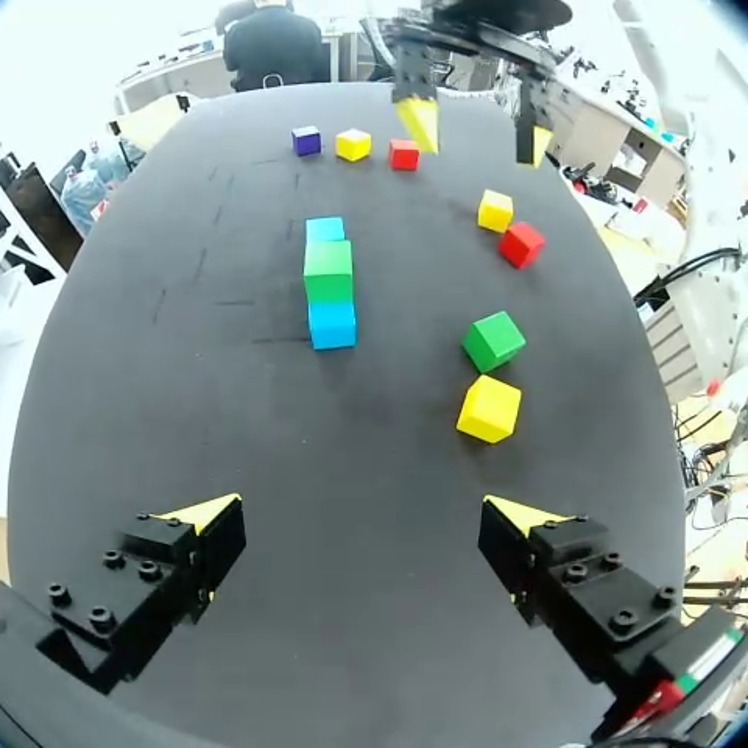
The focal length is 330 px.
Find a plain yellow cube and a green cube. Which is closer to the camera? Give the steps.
Plain yellow cube: pixel (354, 144), depth ≈ 31.4 cm
Green cube: pixel (493, 338), depth ≈ 21.0 cm
Comparison: 21.0 < 31.4
Closer: green cube
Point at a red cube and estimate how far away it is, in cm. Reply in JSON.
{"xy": [521, 248], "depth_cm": 25.7}
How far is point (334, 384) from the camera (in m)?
0.226
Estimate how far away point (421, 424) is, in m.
0.216
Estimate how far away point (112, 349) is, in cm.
23.3
